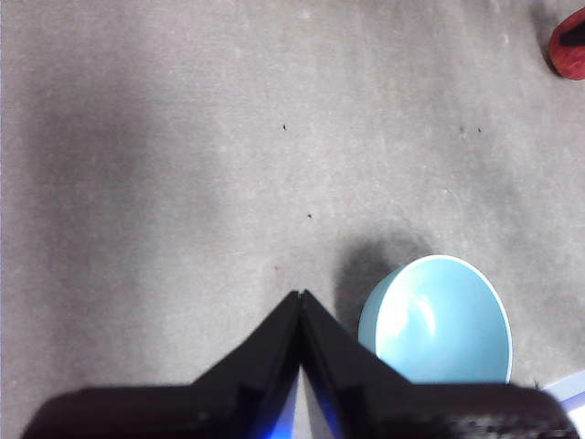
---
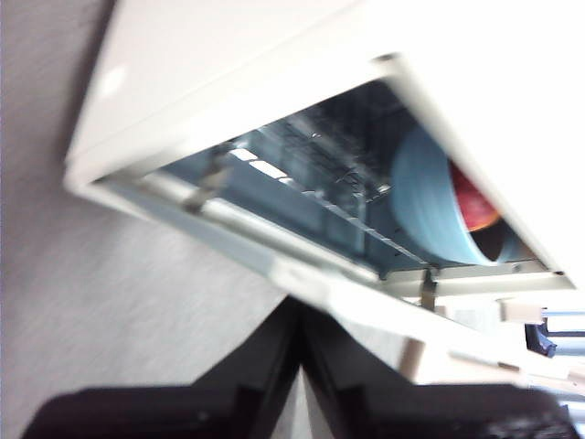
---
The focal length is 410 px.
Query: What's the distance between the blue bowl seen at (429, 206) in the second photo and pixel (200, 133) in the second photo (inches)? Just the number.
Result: 6.2
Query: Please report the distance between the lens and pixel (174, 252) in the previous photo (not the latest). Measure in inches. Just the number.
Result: 10.9
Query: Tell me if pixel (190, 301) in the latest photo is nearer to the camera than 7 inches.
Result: no
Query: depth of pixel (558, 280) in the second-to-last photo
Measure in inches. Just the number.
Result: 16.9
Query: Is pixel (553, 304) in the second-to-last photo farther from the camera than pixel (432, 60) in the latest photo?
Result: yes
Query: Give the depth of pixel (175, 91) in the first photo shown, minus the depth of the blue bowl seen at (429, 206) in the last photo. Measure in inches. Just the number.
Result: 1.6
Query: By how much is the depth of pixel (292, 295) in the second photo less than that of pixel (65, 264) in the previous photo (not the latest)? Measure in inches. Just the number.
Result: 5.1
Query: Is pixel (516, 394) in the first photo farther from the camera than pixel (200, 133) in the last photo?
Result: no
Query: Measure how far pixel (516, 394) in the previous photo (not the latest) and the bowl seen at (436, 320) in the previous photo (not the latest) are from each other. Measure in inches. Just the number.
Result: 12.3
